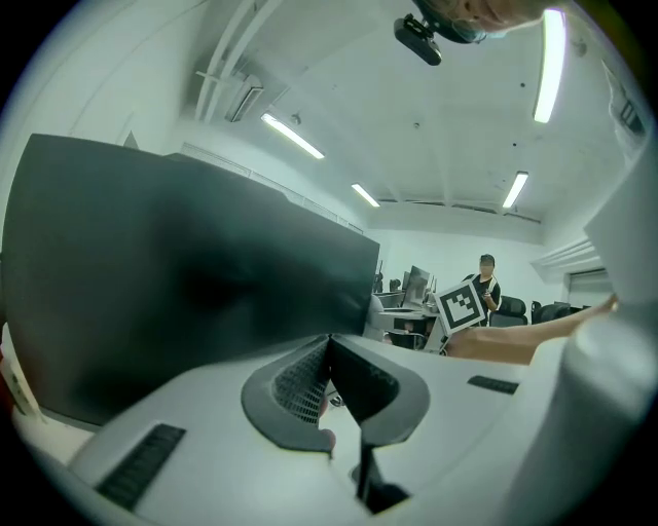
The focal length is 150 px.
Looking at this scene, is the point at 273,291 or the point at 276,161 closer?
the point at 273,291

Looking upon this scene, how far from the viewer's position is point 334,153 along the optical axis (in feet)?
10.573

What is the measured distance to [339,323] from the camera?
9.49 inches

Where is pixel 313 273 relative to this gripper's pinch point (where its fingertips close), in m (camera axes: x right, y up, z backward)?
(-0.027, 0.036, -0.087)

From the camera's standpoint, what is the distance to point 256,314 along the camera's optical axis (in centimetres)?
15.2

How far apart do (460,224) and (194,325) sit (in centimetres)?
522.6

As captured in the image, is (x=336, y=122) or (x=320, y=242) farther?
(x=336, y=122)

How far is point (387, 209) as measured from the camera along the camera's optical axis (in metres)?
4.863

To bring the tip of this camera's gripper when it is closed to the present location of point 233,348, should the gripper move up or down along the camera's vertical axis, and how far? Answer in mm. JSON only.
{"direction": "down", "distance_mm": 40}

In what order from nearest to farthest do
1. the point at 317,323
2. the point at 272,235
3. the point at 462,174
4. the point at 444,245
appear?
1. the point at 272,235
2. the point at 317,323
3. the point at 462,174
4. the point at 444,245

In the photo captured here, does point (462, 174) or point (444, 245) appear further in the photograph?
point (444, 245)

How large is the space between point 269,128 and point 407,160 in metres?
2.893

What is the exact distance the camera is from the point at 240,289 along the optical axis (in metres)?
0.139

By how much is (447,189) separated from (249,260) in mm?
4446

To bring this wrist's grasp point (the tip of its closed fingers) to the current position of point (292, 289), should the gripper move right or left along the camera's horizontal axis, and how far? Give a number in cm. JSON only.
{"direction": "left", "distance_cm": 4.9}

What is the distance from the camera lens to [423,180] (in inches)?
131.25

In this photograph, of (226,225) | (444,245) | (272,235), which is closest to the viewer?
(226,225)

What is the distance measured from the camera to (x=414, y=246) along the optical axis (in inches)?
166.13

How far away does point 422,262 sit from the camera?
4040 millimetres

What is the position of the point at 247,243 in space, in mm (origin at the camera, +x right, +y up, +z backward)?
(-78, 16, -141)

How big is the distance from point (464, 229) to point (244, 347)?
16.932 ft

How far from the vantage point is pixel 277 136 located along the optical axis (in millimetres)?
2439

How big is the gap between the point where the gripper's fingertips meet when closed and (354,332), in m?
0.185

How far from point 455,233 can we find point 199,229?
5.093 meters

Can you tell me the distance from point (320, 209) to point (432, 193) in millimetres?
3254

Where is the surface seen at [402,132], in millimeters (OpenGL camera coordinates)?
(1319, 2273, -2122)

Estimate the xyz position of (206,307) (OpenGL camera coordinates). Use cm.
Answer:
(-11.2, -4.4, -11.9)
